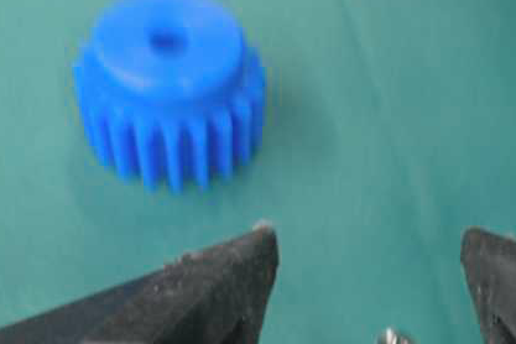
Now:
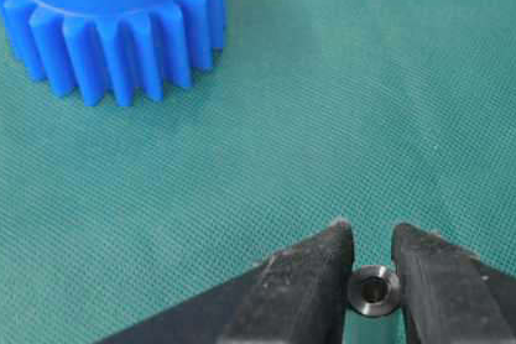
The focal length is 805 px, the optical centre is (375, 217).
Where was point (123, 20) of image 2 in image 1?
[183, 124]
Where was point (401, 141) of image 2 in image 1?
[405, 226]
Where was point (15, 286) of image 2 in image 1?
hidden
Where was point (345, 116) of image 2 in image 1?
[359, 204]
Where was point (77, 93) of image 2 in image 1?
[138, 180]
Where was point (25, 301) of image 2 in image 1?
out of view
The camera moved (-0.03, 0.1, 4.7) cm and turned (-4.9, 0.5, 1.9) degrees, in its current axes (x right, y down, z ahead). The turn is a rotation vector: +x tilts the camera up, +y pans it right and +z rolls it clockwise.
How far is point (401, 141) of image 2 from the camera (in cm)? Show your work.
Match in image 1: (405, 226)
Lens distortion: small
Corrected for the turn = (405, 226) rotated by (4.9, -0.5, -1.9) degrees = (397, 156)
Parallax in y = 156 − 141 = 15 px
Pixels from centre = 156 − 217 = -61 px
Depth = (focal length × move down − pixels from centre × move ahead) / parallax = (805 × 0.1 − (-61) × 4.7) / 15 = (80.5 − (-286.7)) / 15 = 367.2 / 15 = 24.5 cm
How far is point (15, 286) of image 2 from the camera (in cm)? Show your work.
Match in image 1: hidden, so can't triangulate
Estimated depth ≈ 20.5 cm
